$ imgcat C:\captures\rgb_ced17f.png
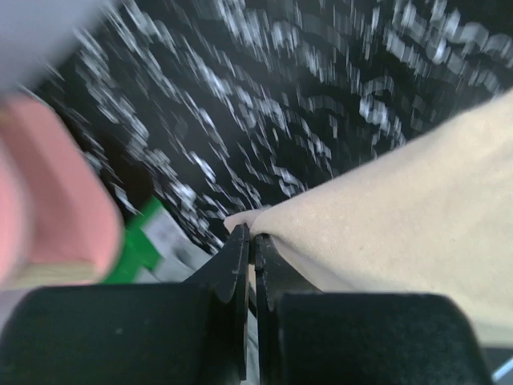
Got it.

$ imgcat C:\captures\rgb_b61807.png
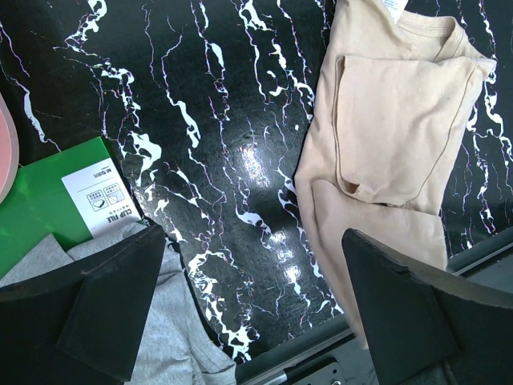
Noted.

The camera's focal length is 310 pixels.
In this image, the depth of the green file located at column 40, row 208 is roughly 31.3 cm.
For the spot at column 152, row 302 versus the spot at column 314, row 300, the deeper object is the spot at column 314, row 300.
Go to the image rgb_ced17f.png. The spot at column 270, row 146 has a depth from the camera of 48.9 cm.
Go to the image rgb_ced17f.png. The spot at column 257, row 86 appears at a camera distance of 50.9 cm.
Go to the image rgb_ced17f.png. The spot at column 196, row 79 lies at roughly 53.6 cm from the camera.
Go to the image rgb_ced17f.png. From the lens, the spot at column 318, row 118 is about 47.8 cm away.
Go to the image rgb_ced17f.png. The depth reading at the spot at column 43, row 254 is 51.6 cm.
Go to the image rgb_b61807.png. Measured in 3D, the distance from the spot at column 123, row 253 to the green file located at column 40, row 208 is 27.2 cm.
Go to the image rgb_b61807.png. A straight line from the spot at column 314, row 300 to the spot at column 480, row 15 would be 44.7 cm long.
